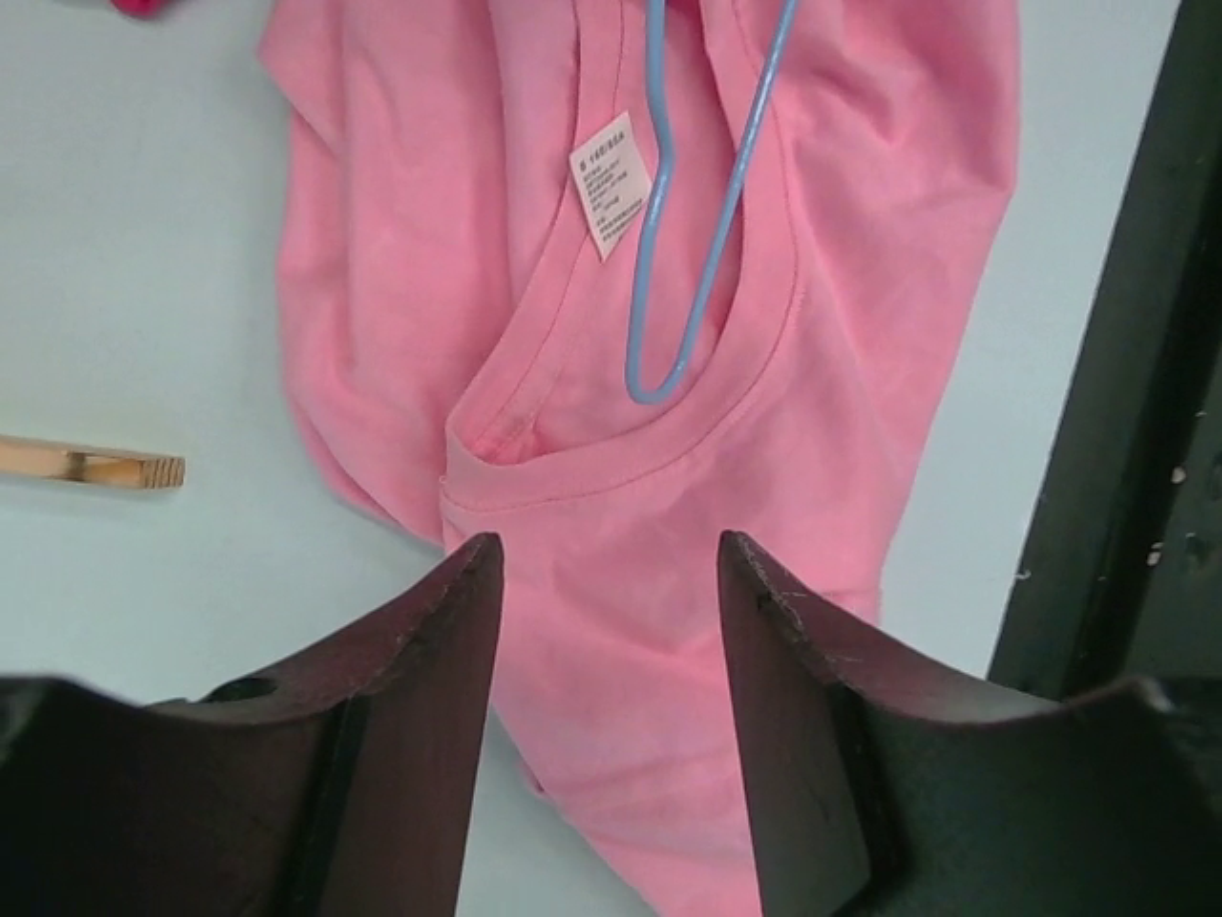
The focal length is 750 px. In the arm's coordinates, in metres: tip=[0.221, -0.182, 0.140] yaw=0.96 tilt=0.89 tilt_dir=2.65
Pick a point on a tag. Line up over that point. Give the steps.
Tag: at (611, 182)
Where the gripper would land: (659, 514)
Gap right in the image ≈ -0.014 m
Gap up in the image ≈ 0.115 m
Image right, in the arm's axes = (cos(yaw), sin(yaw)) = (cos(0.96), sin(0.96)) = (0.574, 0.819)
Image up, in the arm's axes = (-sin(yaw), cos(yaw)) = (-0.819, 0.574)
Move = gap right * image right + gap up * image up = -0.014 * (0.574, 0.819) + 0.115 * (-0.819, 0.574) = (-0.102, 0.055) m
Goal = tip + move = (0.221, -0.182) + (-0.102, 0.055) = (0.119, -0.127) m
Distance to move = sqrt((-0.102)^2 + 0.055^2) = 0.116 m
Lined up already (within 0.02 m)? 0.116 >= 0.02, so no
